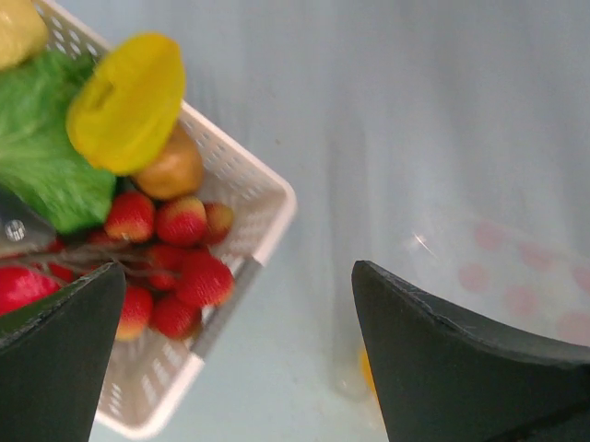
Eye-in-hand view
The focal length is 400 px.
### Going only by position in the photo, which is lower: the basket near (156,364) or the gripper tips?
the basket near (156,364)

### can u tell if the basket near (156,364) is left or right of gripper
left

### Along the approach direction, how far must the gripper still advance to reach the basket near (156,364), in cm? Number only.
3.3

